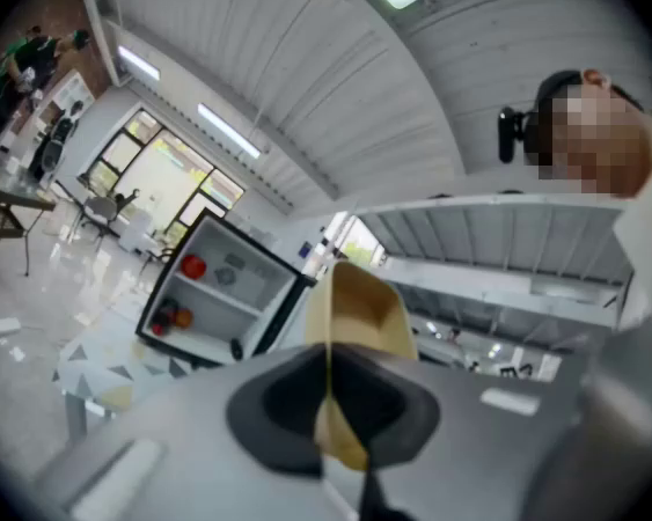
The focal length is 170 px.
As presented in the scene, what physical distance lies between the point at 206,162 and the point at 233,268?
12.751 feet

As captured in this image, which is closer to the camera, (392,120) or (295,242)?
(392,120)

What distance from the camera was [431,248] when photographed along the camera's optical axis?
1104 millimetres

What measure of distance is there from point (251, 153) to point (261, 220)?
1757mm

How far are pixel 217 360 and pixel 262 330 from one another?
0.19 meters

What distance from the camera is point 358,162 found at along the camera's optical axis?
1.99 meters

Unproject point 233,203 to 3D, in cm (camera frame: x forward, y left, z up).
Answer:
(350.2, 205.8, 127.0)

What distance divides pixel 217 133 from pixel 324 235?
3392 millimetres

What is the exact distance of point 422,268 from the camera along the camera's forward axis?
1.24m

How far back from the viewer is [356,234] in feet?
13.90

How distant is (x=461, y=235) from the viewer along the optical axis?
82.7 cm

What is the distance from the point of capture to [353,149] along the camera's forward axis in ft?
6.05

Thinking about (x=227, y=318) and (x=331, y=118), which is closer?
(x=227, y=318)

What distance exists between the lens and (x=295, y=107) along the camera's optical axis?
158.0 centimetres

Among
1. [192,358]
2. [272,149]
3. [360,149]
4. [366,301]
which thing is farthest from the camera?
[272,149]

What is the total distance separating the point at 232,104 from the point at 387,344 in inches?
111.48

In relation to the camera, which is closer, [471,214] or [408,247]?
[471,214]

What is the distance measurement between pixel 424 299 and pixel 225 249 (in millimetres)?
929

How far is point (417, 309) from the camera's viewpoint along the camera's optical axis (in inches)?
40.31

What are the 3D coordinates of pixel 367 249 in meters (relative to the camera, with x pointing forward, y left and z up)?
(4.175, -1.015, 0.267)

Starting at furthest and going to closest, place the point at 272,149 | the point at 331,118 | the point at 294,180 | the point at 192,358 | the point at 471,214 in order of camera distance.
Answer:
the point at 294,180, the point at 272,149, the point at 331,118, the point at 471,214, the point at 192,358

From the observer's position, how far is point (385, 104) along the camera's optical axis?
3.864 feet

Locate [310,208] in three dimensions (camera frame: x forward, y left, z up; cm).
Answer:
(350.5, 31.1, 106.6)
